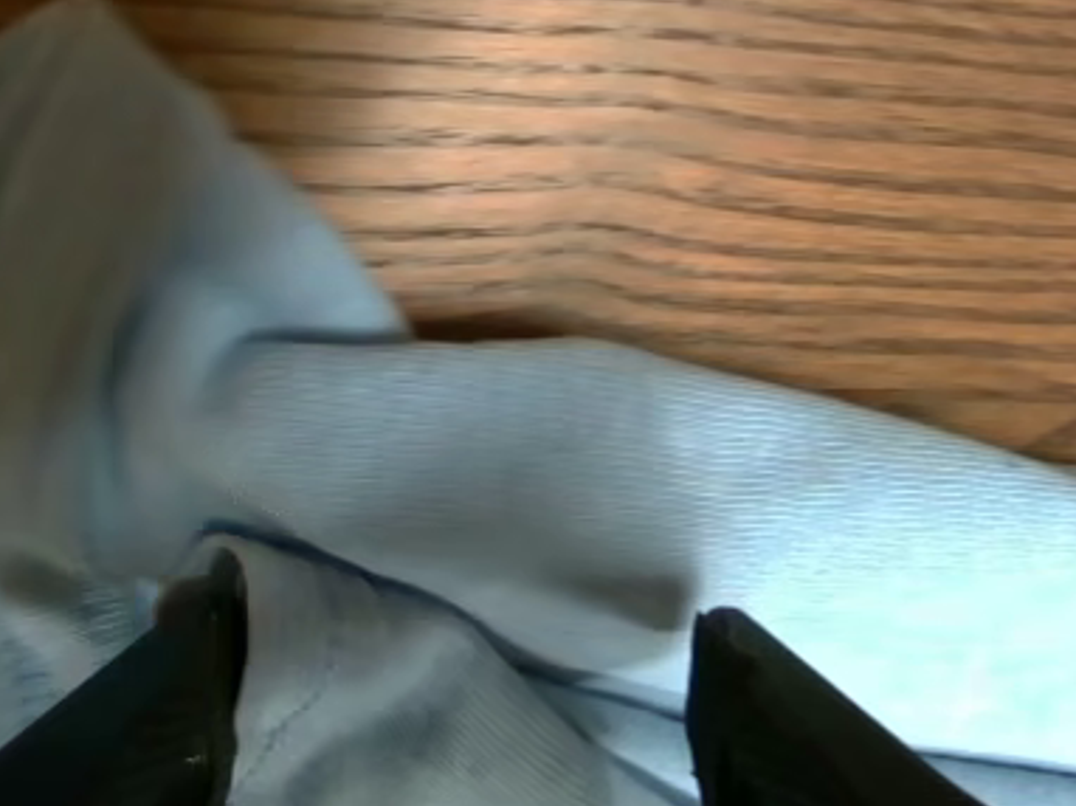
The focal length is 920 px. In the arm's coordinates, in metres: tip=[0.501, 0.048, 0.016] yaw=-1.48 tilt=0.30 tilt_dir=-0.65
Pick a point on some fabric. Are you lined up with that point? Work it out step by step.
Fabric: pixel (18, 331)
Where the gripper would land: (449, 589)
Offset right in the picture: about -0.044 m
Offset up in the picture: about 0.032 m
Picture right, in the arm's axes = (cos(yaw), sin(yaw)) = (cos(-1.48), sin(-1.48)) = (0.091, -0.996)
Picture up, in the arm's axes = (-sin(yaw), cos(yaw)) = (0.996, 0.091)
Move = offset right * picture right + offset up * picture up = -0.044 * (0.091, -0.996) + 0.032 * (0.996, 0.091) = (0.028, 0.047) m
New position = tip + move = (0.501, 0.048) + (0.028, 0.047) = (0.529, 0.095) m
Length of the move = sqrt(0.028^2 + 0.047^2) = 0.055 m
Lined up (within 0.02 m)? 0.055 >= 0.02, so no
